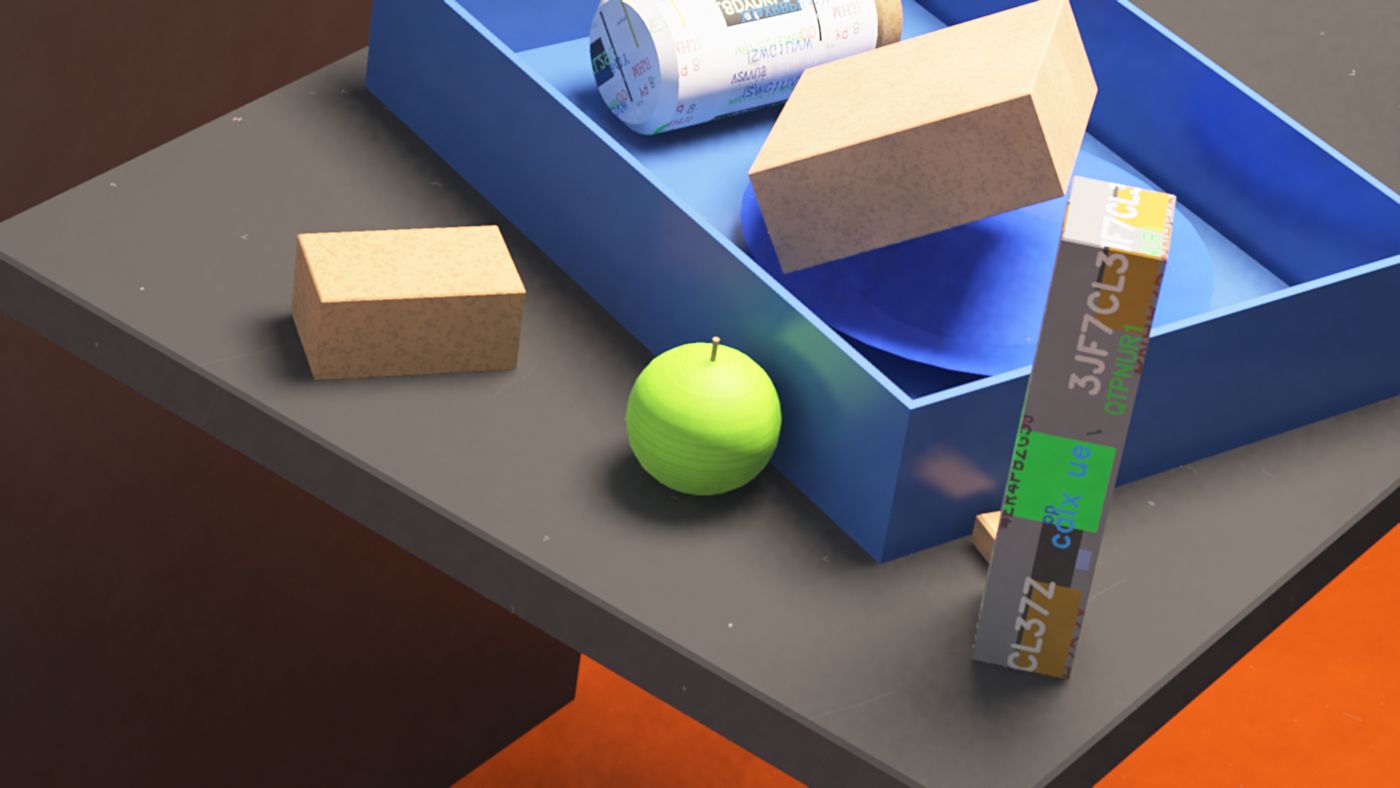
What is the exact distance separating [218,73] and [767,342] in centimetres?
52.1

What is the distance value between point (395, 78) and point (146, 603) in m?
0.491

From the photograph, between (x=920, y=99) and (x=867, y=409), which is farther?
(x=920, y=99)

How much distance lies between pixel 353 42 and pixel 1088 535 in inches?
29.19

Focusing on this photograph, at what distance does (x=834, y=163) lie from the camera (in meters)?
1.565

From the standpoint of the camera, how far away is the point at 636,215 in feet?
5.208

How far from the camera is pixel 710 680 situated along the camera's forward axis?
1435 millimetres

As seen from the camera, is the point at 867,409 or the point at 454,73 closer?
the point at 867,409

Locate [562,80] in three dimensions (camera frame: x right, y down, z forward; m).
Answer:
(-0.064, -0.147, 1.777)

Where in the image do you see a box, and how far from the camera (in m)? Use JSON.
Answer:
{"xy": [926, 135], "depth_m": 1.553}

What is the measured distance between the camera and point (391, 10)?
67.61 inches

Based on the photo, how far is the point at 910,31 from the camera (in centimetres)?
186.1

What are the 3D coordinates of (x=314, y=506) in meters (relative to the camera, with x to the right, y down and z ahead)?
(-0.224, 0.065, 2.208)

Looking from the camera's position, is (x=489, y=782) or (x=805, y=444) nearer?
(x=805, y=444)

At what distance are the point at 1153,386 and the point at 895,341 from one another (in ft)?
0.392

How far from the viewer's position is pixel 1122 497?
1559mm

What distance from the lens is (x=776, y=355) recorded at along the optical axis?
5.004 ft

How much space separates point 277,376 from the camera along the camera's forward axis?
155.3 cm
